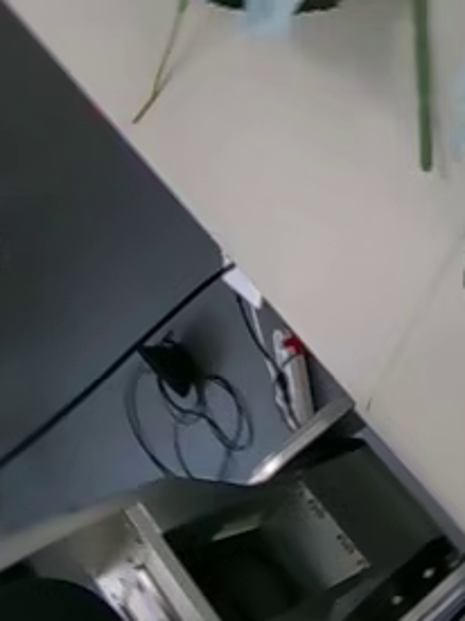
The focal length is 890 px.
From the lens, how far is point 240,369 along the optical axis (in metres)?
2.02

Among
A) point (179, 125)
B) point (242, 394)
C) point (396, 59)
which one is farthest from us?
point (242, 394)

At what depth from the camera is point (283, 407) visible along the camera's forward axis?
1.91m

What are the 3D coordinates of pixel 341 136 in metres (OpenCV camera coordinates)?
(0.056, -0.090, 0.450)

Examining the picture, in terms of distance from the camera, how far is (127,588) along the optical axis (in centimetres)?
61.4

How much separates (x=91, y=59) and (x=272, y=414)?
142.4 centimetres

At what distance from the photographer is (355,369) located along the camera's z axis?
509mm

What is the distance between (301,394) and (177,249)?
0.48 metres

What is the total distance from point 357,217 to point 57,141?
2.01 meters

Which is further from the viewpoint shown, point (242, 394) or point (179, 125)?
point (242, 394)

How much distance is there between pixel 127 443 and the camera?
102.62 inches

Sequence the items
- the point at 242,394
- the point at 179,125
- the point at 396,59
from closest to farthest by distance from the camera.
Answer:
1. the point at 396,59
2. the point at 179,125
3. the point at 242,394

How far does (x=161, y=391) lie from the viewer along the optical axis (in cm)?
233.5

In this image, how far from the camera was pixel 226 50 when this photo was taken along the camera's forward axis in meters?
0.50

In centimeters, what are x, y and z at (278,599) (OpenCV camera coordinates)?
(3.3, 20.2, 64.1)

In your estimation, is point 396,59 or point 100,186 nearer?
point 396,59

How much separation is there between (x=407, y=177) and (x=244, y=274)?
166 millimetres

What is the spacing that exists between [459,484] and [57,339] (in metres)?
2.42

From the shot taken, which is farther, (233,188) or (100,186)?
(100,186)

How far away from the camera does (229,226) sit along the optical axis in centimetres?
56.1

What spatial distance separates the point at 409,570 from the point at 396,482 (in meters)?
0.09

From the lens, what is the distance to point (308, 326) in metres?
0.53

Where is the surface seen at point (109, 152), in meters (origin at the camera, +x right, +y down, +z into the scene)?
(-0.297, -0.387, 2.167)
